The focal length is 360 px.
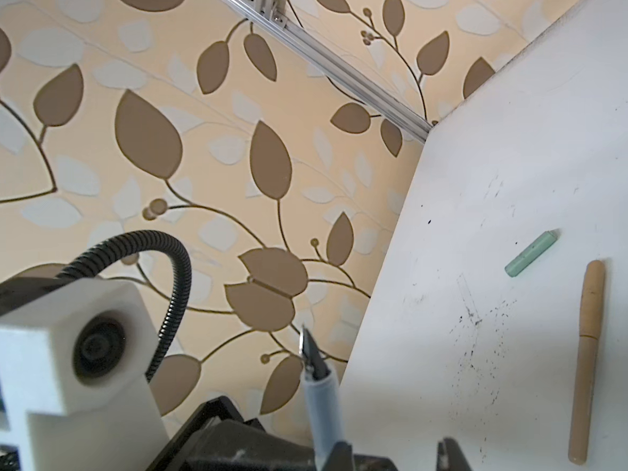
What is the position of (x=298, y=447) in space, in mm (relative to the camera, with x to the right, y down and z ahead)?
(-5, 84, 151)

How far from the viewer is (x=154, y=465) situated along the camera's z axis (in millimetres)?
157

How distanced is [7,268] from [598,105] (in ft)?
2.65

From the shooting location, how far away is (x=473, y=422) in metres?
0.30

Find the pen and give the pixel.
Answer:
(322, 398)

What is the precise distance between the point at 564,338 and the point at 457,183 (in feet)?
1.10

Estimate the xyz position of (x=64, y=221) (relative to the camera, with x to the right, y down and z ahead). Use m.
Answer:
(-0.376, -0.017, 0.659)

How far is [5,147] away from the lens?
25.91 inches

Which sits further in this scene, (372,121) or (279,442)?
(372,121)

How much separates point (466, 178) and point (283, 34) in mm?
496

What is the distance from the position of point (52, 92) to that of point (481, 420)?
30.36 inches

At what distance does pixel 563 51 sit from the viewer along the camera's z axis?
1.384 ft

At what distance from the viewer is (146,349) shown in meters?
0.14

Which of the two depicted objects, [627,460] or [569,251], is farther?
[569,251]

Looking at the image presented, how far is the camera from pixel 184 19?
2.496ft

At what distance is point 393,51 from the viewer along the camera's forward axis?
71.5 centimetres

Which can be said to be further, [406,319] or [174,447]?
[406,319]

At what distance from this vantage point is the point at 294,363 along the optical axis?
27.85 inches
